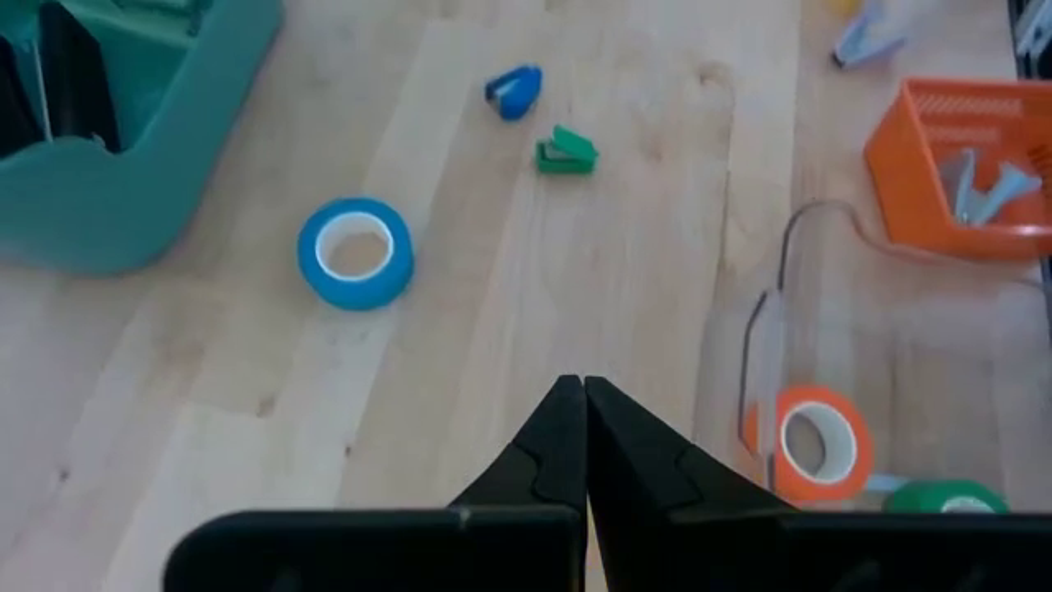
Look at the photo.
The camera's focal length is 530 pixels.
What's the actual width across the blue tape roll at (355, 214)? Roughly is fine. 6 centimeters
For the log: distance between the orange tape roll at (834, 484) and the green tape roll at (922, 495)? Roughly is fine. 6 centimeters
